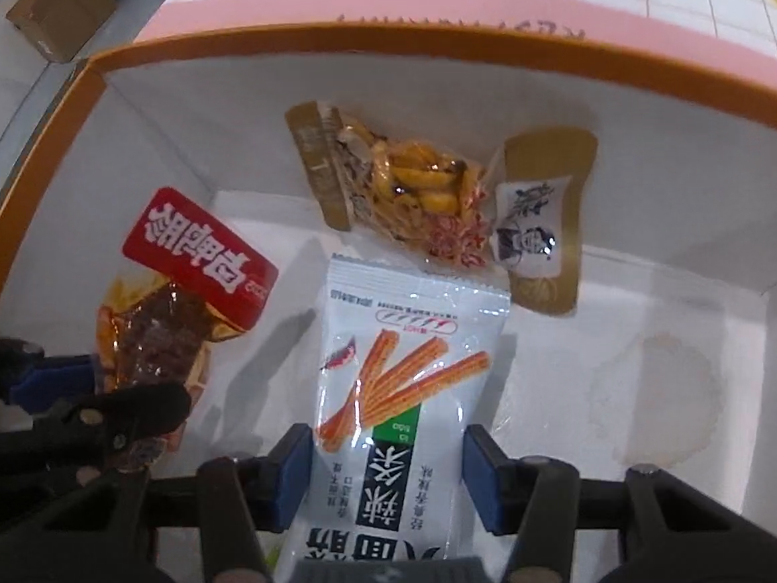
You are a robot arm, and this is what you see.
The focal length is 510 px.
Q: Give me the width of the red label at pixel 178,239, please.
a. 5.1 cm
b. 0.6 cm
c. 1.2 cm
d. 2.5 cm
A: d
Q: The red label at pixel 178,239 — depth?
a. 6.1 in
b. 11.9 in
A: a
